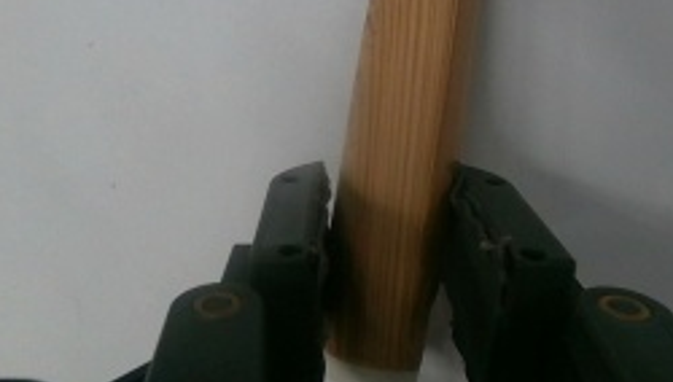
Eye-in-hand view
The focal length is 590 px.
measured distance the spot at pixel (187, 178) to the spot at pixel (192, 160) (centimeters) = 0.5
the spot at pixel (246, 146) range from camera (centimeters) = 13.2
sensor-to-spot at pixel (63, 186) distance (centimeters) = 14.7
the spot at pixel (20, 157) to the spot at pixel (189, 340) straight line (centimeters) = 11.2
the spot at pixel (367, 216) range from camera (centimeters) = 9.2
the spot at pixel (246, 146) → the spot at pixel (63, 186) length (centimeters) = 5.2
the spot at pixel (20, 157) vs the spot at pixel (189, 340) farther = spot at pixel (20, 157)
